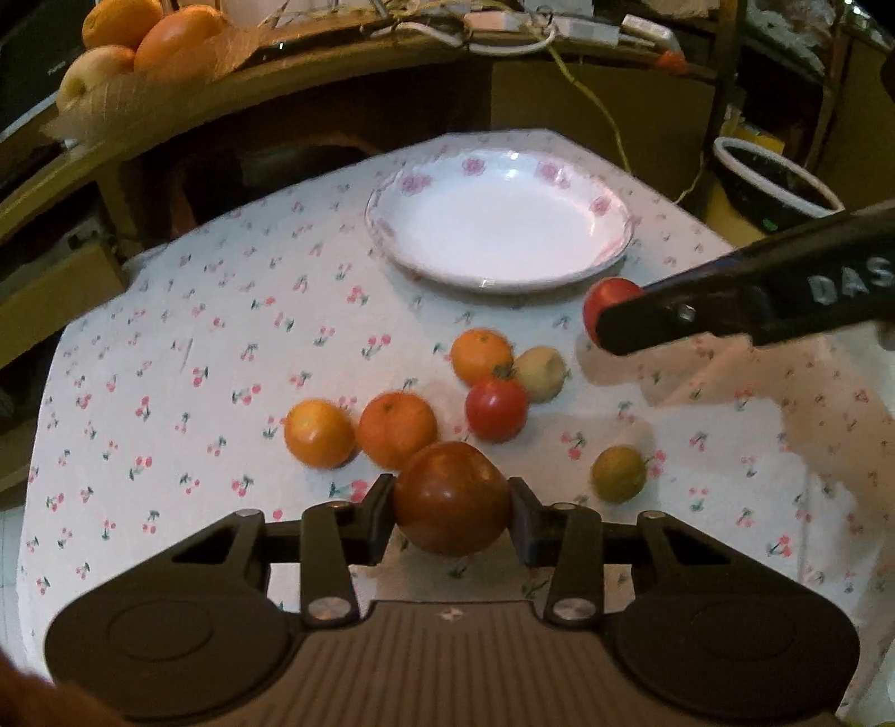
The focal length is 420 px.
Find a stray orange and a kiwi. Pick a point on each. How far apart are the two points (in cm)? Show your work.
Stray orange: at (399, 425), depth ≈ 17.2 cm
Kiwi: at (620, 470), depth ≈ 16.0 cm
Offset across the image ≈ 9.3 cm
Depth offset = 17.2 - 16.0 = 1.2 cm
Distance = √(offset across the image² + depth offset²) = √(9.3² + 1.2²) = 9.4 cm
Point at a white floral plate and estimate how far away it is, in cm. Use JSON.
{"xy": [492, 220], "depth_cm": 28.9}
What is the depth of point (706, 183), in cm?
56.7
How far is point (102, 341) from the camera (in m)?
0.244
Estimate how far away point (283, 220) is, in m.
0.318
